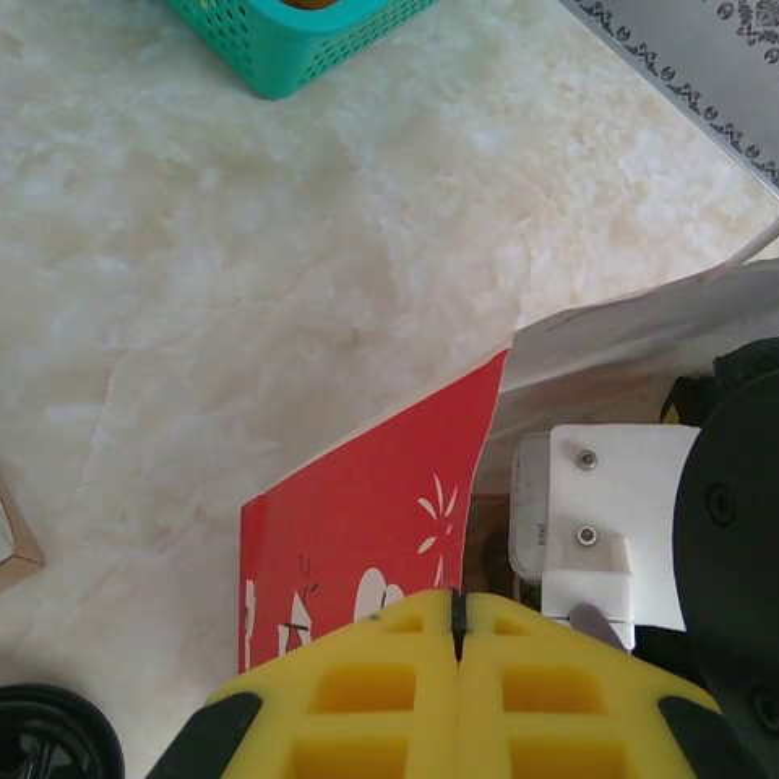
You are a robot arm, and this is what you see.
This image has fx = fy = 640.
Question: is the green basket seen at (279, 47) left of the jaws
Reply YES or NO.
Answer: YES

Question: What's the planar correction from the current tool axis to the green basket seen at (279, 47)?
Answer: Move 101mm to the left and 91mm up.

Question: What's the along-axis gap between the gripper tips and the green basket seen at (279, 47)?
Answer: About 334mm, forward only.

